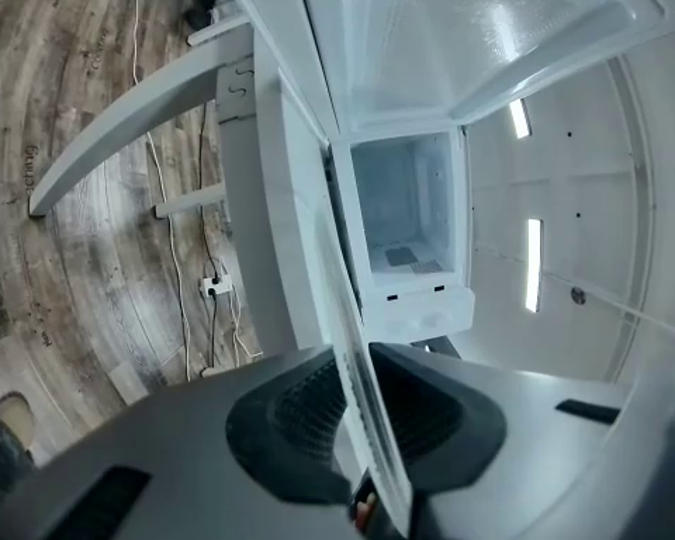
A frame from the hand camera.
Estimate how far from the lens the open microwave at column 405, row 225 is.
(A) 0.604 meters (B) 0.146 meters (C) 0.297 meters
(A) 0.604 meters
How far does the spot at column 384, row 49 lie from the point of view of this shot?
(A) 0.047 meters (B) 0.093 meters
(B) 0.093 meters
Need depth of the spot at column 387, row 165 from the camera.
(A) 1.124 meters (B) 0.529 meters
(B) 0.529 meters
Range to the spot at column 267, row 366?
(A) 0.088 meters (B) 0.177 meters (C) 0.356 meters (D) 0.043 meters
(A) 0.088 meters
